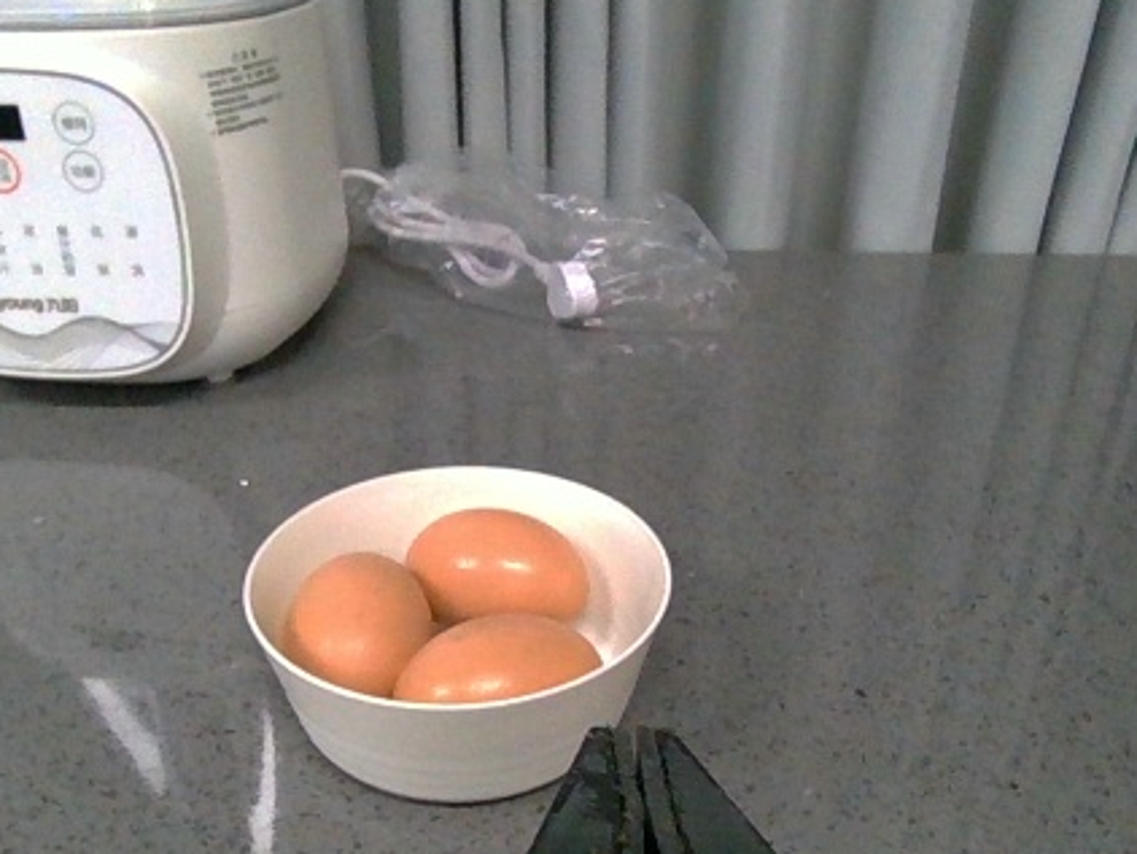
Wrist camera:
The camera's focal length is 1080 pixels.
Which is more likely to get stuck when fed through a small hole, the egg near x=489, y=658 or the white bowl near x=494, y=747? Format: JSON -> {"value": "the white bowl"}
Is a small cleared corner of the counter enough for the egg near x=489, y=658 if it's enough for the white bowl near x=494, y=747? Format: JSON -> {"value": "yes"}
